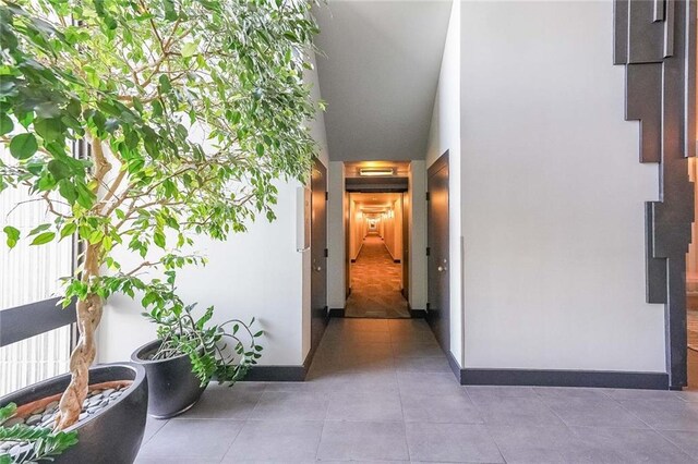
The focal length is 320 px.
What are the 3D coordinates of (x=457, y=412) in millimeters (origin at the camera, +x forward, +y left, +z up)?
(2373, -810, -1348)

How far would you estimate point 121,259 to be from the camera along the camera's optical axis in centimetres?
282

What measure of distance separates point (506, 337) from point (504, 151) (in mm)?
1648

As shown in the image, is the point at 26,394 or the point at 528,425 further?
the point at 528,425

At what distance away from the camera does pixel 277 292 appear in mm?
2869

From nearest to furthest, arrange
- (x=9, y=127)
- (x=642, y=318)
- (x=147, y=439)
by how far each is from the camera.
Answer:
(x=9, y=127) → (x=147, y=439) → (x=642, y=318)

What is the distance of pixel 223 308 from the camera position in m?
2.86

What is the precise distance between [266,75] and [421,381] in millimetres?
2721

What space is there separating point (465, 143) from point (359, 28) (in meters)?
1.68

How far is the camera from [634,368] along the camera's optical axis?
2744 mm

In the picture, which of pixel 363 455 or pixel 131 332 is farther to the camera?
pixel 131 332

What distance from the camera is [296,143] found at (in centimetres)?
171

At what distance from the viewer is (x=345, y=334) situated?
414cm

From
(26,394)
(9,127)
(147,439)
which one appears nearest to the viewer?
(9,127)

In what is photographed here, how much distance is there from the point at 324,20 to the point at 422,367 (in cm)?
366

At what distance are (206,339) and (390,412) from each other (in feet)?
5.01

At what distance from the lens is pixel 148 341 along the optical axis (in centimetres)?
281

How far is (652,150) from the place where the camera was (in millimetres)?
2744

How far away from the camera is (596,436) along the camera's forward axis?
210cm

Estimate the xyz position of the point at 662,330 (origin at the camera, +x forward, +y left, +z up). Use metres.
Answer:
(2.73, -2.69, -0.85)

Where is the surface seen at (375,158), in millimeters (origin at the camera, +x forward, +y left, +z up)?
(4891, -411, 1133)

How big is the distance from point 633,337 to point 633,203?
1.16 m

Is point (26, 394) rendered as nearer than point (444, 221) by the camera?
Yes
